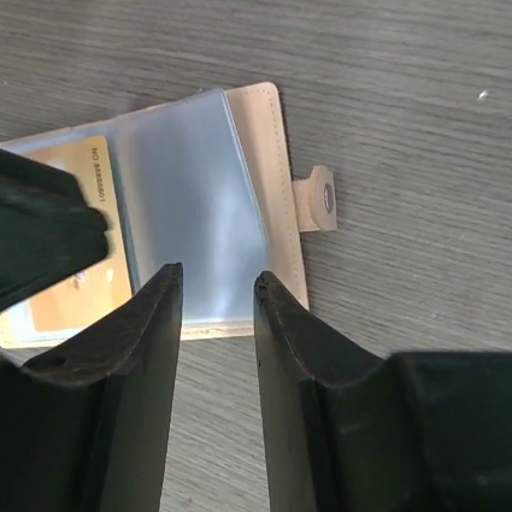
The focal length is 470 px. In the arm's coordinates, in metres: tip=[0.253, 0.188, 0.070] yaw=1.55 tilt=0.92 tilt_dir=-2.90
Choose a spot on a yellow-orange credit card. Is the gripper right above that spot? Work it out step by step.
Yellow-orange credit card: at (58, 312)
Spot straight below the gripper: (258, 265)
Error right in the picture ≈ -0.096 m
Error up in the picture ≈ -0.026 m
Picture right, in the arm's axes = (cos(yaw), sin(yaw)) = (cos(1.55), sin(1.55)) = (0.021, 1.000)
Picture up, in the arm's axes = (-sin(yaw), cos(yaw)) = (-1.000, 0.021)
Move = error right × picture right + error up × picture up = -0.096 × (0.021, 1.000) + (-0.026) × (-1.000, 0.021) = (0.024, -0.097) m
Goal = tip + move = (0.253, 0.188) + (0.024, -0.097) = (0.277, 0.091) m
Distance to move = √(0.024² + (-0.097)²) = 0.100 m
Lined up (within 0.02 m)? 0.100 ≥ 0.02, so no
